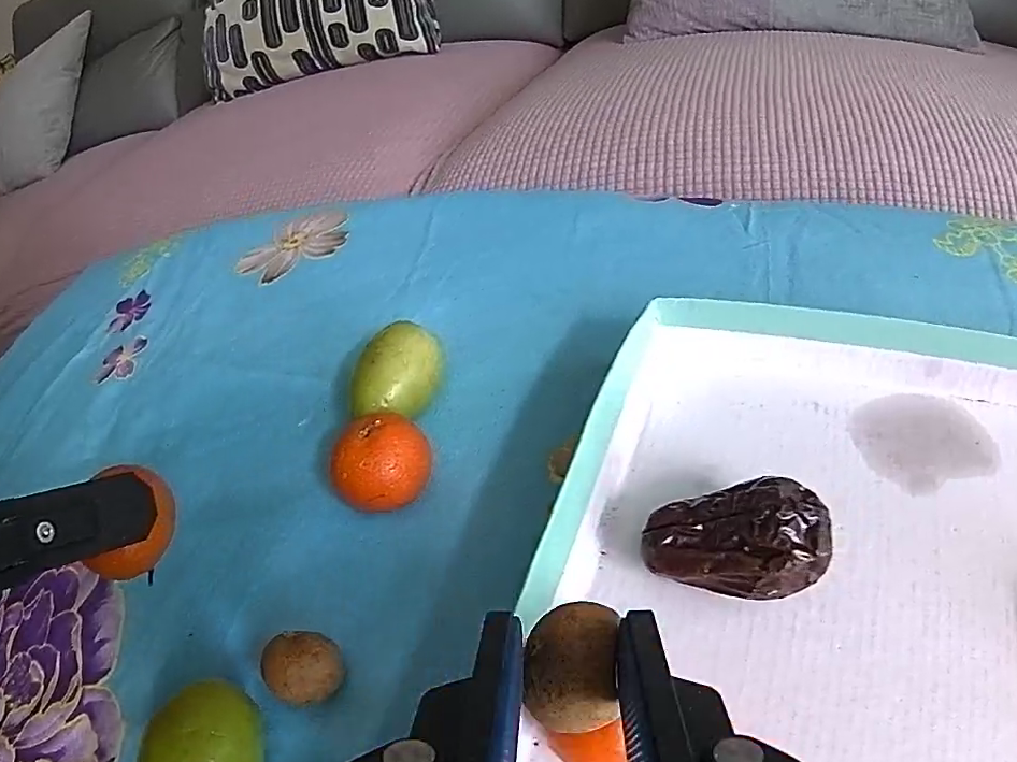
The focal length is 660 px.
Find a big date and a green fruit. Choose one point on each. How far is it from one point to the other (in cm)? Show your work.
Big date: at (740, 537), depth ≈ 17.6 cm
Green fruit: at (202, 745), depth ≈ 15.7 cm
Difference across the image ≈ 16.4 cm
Depth difference = 17.6 - 15.7 = 1.9 cm
Distance = sqrt(difference across the image^2 + depth difference^2) = sqrt(16.4^2 + 1.9^2) = 16.5 cm
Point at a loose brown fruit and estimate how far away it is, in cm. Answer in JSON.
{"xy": [302, 666], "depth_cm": 18.4}
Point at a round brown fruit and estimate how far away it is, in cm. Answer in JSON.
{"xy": [571, 666], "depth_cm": 12.5}
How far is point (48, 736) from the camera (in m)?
0.190
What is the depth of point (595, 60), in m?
0.589
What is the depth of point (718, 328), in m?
0.248
